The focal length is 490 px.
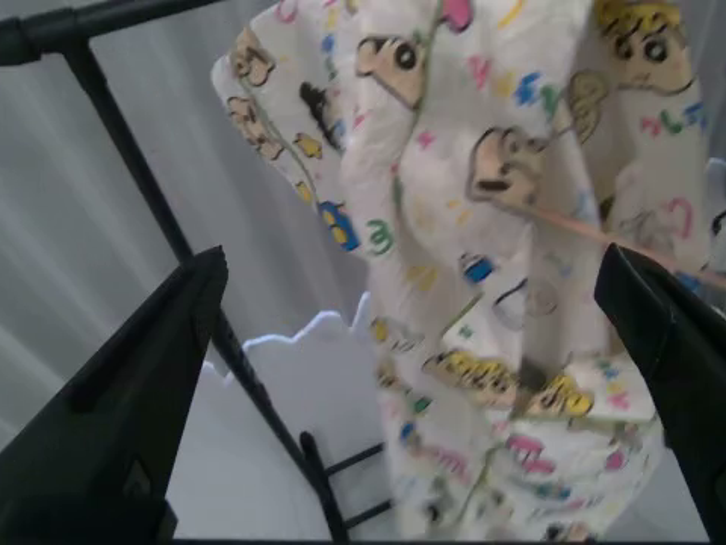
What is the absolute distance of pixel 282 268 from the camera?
1.45m

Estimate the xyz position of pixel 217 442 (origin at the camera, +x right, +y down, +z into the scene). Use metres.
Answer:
(-0.413, 0.486, 1.395)

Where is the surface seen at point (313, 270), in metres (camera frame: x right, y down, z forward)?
(-0.145, -0.006, 1.486)

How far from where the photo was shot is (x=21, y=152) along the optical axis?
3.296 feet

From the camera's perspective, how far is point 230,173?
119.7 centimetres

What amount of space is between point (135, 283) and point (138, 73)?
0.55 meters

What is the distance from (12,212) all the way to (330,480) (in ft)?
3.20

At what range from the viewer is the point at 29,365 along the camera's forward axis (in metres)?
1.30

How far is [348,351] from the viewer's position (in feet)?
5.05

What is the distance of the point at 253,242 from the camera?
53.10 inches

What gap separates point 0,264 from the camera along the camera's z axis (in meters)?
1.13

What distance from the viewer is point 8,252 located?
112.3cm

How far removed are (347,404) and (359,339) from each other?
224 mm

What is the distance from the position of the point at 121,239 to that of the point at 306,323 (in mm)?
634

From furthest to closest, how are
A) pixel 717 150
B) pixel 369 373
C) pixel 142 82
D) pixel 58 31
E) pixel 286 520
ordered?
pixel 717 150, pixel 369 373, pixel 286 520, pixel 142 82, pixel 58 31

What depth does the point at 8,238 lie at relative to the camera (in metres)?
1.10

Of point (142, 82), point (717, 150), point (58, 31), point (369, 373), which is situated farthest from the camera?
point (717, 150)

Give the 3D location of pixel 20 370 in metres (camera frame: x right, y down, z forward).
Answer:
(-0.908, 0.260, 1.305)

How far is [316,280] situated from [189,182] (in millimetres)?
498

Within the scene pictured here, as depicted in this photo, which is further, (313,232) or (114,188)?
(313,232)

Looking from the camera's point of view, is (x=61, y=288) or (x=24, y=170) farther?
(x=61, y=288)

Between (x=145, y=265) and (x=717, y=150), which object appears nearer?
(x=145, y=265)

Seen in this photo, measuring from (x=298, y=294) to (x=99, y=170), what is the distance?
0.66m
